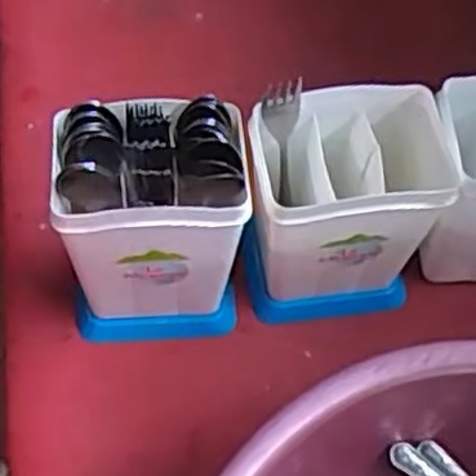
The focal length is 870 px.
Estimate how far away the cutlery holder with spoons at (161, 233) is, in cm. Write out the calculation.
Opposite edges: (149, 98), (149, 340)
Real size ~ 16.7 cm
Size in the image = 340 - 98 = 242 px
Distance from the camera = focal length * real size / size in the image = 870 * 16.7 / 242 = 60.0 cm
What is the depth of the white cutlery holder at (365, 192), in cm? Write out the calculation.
Opposite edges: (352, 85), (352, 292)
Real size ~ 15.0 cm
Size in the image = 292 - 85 = 207 px
Distance from the camera = focal length * real size / size in the image = 870 * 15.0 / 207 = 63.0 cm
